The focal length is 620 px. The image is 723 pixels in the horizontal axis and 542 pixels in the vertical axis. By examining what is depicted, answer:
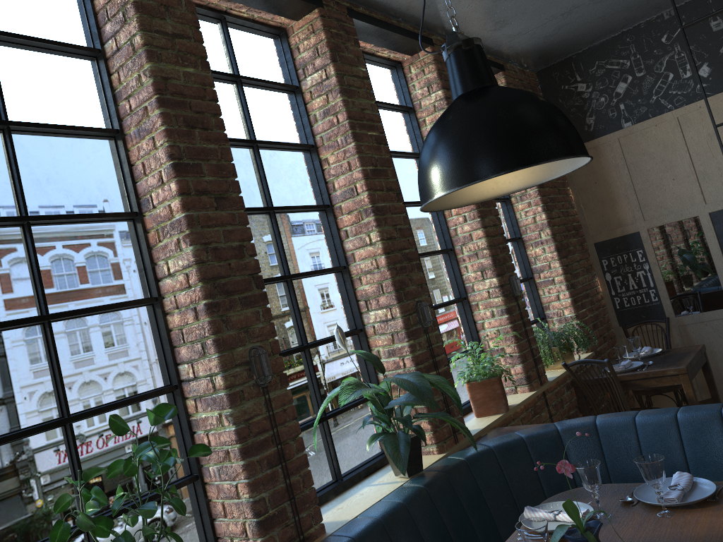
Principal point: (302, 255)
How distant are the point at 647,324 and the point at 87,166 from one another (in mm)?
4754

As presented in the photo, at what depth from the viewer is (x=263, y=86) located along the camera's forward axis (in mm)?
3253

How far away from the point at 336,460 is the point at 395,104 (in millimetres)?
2391

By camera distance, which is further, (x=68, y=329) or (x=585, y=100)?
(x=585, y=100)

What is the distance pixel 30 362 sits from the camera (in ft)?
6.60

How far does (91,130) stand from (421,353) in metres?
1.89

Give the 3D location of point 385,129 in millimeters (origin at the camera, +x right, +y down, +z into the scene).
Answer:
(538, -820, 4063)

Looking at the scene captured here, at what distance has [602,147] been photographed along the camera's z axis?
5438mm

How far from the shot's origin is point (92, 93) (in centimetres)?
245

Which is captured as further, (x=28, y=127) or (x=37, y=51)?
(x=37, y=51)

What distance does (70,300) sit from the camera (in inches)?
85.3

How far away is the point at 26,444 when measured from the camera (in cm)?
194

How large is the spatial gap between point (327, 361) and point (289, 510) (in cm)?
91

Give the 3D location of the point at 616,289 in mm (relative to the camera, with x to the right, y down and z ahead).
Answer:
(2754, 305, 5462)

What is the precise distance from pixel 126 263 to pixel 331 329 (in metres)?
1.18

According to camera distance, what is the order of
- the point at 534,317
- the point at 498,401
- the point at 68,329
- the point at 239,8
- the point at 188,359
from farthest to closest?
1. the point at 534,317
2. the point at 498,401
3. the point at 239,8
4. the point at 188,359
5. the point at 68,329

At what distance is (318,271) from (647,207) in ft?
11.7

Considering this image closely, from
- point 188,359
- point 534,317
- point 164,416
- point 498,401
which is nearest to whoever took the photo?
point 164,416

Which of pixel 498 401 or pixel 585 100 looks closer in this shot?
pixel 498 401

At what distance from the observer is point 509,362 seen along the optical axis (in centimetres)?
405

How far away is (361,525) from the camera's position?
2340mm

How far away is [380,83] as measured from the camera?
4173 mm

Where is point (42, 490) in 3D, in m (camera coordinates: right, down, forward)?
(-0.81, 0.73, 1.93)
